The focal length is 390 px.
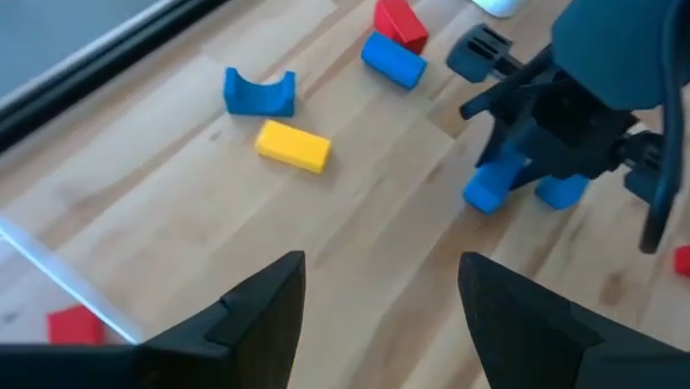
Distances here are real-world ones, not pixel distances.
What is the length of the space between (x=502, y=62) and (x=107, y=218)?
32.7 centimetres

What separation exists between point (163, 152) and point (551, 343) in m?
0.34

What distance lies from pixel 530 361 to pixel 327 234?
0.26 m

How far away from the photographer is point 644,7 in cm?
15.2

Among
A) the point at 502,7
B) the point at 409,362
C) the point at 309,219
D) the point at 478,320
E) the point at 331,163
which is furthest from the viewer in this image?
the point at 502,7

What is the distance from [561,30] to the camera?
17.4 cm

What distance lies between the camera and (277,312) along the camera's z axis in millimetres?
75

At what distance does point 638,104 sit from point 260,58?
0.32 metres

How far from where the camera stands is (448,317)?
0.31m

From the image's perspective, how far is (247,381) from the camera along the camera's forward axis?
0.06 meters

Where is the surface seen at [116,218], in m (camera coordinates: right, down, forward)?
(-0.183, 0.019, 0.311)

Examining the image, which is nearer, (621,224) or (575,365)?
(575,365)

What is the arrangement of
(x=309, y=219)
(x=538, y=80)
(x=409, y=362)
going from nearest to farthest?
(x=538, y=80), (x=409, y=362), (x=309, y=219)

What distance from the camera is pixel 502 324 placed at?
0.269ft

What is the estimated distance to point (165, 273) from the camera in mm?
300

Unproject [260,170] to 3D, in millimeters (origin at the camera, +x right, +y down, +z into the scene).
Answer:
(-75, -21, 344)

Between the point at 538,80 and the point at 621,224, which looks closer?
the point at 538,80

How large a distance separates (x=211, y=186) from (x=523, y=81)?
257 mm

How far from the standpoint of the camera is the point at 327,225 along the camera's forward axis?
0.33 meters

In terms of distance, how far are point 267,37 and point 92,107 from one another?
17.7 cm

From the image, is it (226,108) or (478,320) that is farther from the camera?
(226,108)

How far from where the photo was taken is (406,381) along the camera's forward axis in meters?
0.29

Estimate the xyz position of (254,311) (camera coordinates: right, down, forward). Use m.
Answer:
(-0.016, 0.021, 0.069)
